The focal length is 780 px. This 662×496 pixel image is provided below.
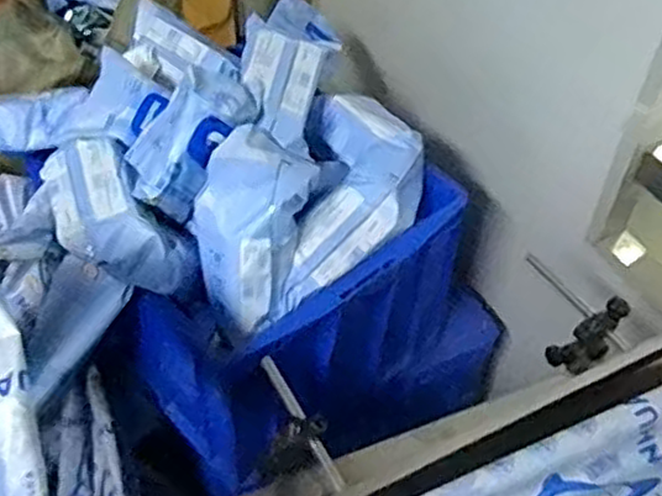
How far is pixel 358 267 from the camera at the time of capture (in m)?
1.046

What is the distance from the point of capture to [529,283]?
53.95 inches

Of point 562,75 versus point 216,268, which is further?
point 562,75

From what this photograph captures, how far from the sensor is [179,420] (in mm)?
1204

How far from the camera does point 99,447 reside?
129.6 cm

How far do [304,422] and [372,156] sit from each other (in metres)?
0.496

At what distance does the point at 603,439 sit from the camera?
2.148ft

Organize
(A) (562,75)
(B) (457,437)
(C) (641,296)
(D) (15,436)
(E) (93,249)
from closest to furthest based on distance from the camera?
(D) (15,436)
(B) (457,437)
(E) (93,249)
(C) (641,296)
(A) (562,75)

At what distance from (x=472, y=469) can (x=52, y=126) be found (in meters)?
0.809

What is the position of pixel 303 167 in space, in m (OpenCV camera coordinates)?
(-0.037, -0.106, 1.014)

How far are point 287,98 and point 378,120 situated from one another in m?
0.151

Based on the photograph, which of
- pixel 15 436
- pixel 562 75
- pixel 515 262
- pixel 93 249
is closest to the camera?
pixel 15 436

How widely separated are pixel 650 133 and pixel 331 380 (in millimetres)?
556

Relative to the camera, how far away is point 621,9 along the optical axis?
168.0 centimetres

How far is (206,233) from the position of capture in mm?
1012

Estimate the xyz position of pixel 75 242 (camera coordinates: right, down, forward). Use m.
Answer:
(-0.325, -0.007, 0.978)

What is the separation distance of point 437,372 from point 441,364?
1.4 centimetres

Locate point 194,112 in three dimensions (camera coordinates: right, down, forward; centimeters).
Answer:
(-17.7, -17.5, 99.8)

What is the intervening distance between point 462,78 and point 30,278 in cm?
114.8

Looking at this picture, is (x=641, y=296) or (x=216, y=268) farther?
(x=641, y=296)

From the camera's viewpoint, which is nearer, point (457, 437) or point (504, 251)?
point (457, 437)

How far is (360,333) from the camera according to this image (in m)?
1.148

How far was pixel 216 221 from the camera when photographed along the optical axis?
1.005m
